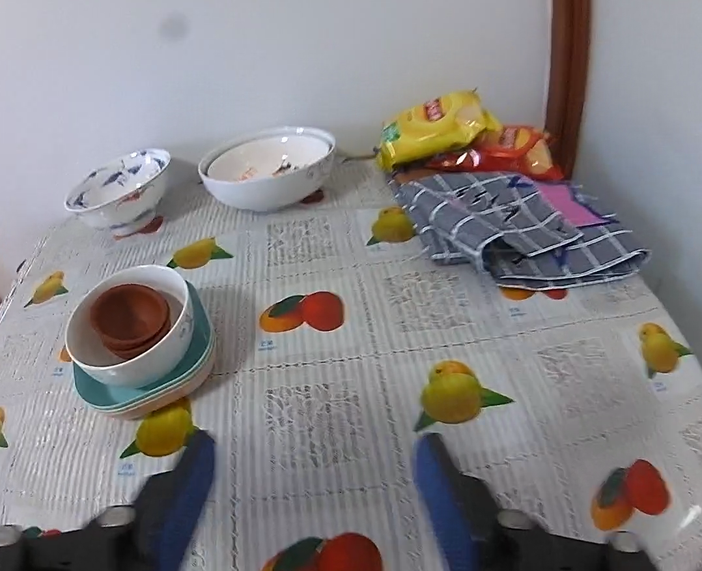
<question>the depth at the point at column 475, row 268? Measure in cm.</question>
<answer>Roughly 42.6 cm.</answer>
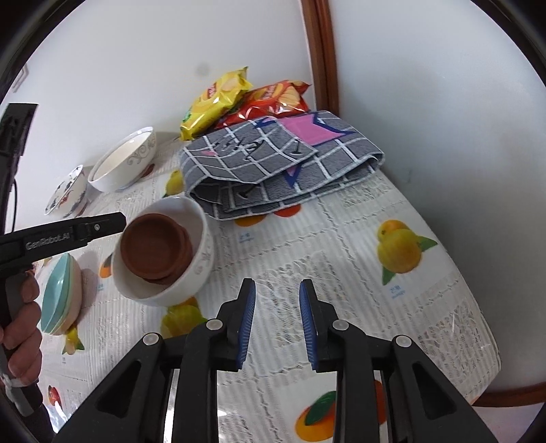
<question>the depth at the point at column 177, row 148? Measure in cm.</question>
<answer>Roughly 41.9 cm.</answer>
